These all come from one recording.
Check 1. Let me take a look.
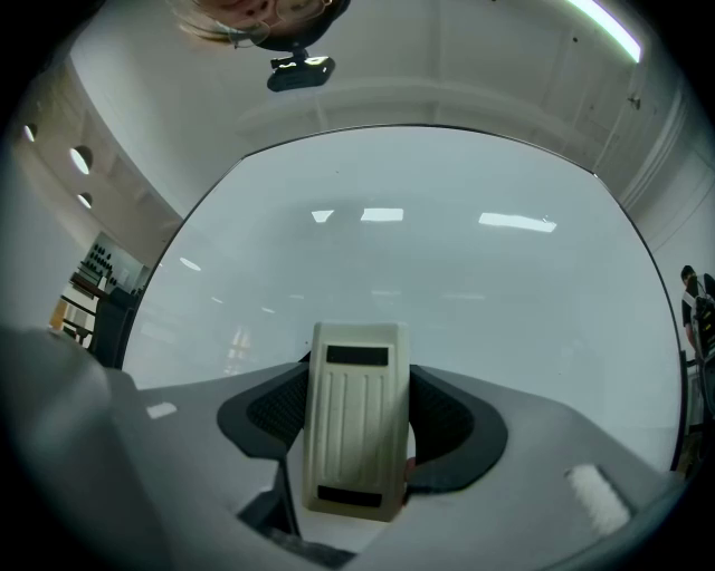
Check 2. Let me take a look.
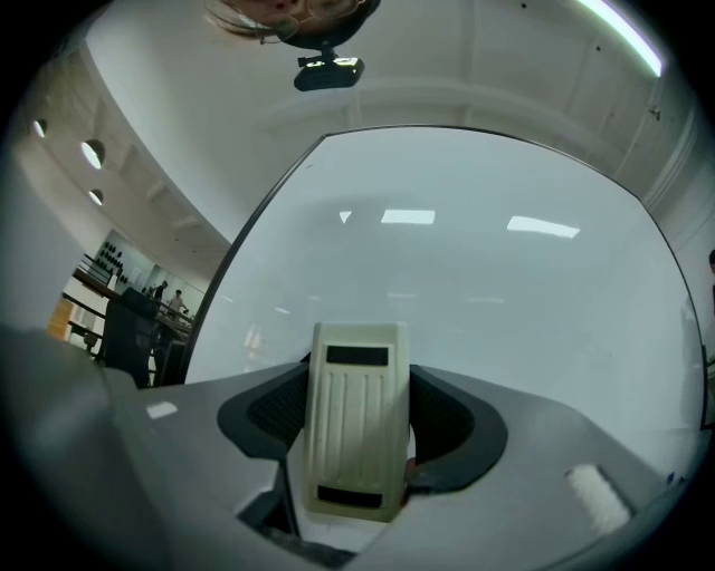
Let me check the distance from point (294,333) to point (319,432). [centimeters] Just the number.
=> 8.1
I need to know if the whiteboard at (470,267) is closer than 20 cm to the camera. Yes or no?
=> yes
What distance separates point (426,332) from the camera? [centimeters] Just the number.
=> 11.7
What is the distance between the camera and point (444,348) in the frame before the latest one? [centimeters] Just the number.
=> 11.1
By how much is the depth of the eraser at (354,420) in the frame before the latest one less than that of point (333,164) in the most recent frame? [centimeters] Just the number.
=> 20.5
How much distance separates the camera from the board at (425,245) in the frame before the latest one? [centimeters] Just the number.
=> 15.3
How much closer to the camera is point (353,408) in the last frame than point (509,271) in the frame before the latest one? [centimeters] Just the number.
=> 4.9
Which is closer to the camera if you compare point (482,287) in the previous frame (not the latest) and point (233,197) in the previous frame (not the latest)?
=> point (482,287) in the previous frame (not the latest)
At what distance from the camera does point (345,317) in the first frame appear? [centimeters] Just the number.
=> 13.4
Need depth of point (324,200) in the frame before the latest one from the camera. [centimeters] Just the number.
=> 21.0
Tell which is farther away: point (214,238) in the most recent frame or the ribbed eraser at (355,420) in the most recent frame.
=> point (214,238) in the most recent frame
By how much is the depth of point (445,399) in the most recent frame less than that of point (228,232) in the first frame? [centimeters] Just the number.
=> 16.7
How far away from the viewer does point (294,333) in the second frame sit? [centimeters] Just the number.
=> 13.6
